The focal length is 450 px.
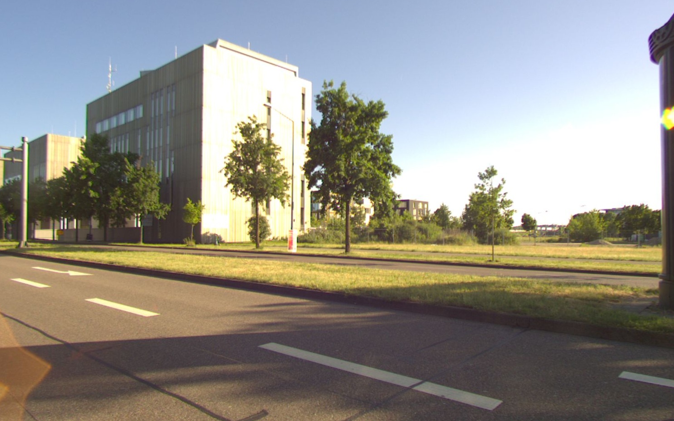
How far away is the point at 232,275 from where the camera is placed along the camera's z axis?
12.2 m

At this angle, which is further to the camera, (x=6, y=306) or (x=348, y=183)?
(x=348, y=183)

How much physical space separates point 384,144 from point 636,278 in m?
17.8

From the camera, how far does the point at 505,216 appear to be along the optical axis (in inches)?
881

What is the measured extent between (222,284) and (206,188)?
45612mm

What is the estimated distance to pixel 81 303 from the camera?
9360 millimetres

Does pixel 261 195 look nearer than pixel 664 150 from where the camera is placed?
No

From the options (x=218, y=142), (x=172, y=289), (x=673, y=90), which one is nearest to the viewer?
(x=673, y=90)

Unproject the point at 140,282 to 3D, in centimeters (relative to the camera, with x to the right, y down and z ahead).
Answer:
(-555, 197, 1293)

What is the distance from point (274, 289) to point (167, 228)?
176 ft

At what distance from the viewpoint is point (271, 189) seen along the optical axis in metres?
33.4

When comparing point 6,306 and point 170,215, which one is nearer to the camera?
point 6,306

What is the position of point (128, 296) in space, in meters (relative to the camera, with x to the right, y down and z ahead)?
(-4.68, 1.88, 10.30)

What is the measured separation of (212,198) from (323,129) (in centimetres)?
3034

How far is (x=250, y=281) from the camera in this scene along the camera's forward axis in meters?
11.1

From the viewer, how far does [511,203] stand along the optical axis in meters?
22.4

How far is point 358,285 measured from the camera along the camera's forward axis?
31.3 feet

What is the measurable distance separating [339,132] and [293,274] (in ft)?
55.9

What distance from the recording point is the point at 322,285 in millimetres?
9733

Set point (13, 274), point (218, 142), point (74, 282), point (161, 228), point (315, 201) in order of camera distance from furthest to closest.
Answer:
point (161, 228)
point (218, 142)
point (315, 201)
point (13, 274)
point (74, 282)

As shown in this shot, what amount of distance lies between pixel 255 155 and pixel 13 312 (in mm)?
26883

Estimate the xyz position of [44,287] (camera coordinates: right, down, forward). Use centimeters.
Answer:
(-767, 197, 1207)

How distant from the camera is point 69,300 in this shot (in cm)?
969
